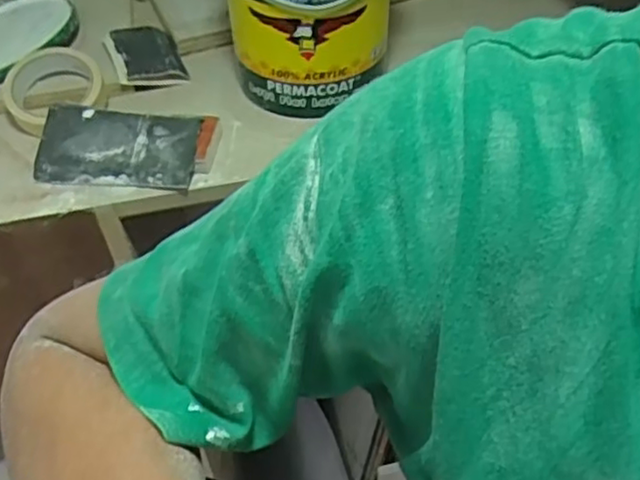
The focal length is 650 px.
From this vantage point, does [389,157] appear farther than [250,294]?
No

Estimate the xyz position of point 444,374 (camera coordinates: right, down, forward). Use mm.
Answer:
(41, 44, 212)

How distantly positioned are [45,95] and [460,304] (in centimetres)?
57.1

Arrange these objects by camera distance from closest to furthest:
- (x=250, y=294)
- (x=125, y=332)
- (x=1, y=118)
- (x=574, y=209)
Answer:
(x=574, y=209) → (x=250, y=294) → (x=125, y=332) → (x=1, y=118)

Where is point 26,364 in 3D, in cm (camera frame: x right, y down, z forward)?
(-14.4, 6.1, 31.9)

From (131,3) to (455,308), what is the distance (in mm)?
686

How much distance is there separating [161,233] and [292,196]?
1.467ft

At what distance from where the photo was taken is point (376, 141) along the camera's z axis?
215 millimetres

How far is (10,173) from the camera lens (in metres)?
0.600

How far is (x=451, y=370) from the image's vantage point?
0.691 feet

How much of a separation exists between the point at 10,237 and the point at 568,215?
1.718 feet

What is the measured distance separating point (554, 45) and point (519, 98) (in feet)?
0.080

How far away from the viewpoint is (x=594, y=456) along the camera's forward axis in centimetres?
21.1

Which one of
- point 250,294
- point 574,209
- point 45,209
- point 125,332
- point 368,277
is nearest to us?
point 574,209

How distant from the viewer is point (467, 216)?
19.6 centimetres

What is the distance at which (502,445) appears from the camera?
9.24 inches

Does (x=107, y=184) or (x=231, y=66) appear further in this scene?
(x=231, y=66)

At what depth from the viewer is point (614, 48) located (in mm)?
198

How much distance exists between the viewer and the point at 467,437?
22.3 centimetres

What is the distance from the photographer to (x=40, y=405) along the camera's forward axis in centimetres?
29.9

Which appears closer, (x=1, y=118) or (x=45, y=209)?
(x=45, y=209)

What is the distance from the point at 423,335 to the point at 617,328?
6.1cm

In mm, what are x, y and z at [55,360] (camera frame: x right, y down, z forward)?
(-130, 59, 318)
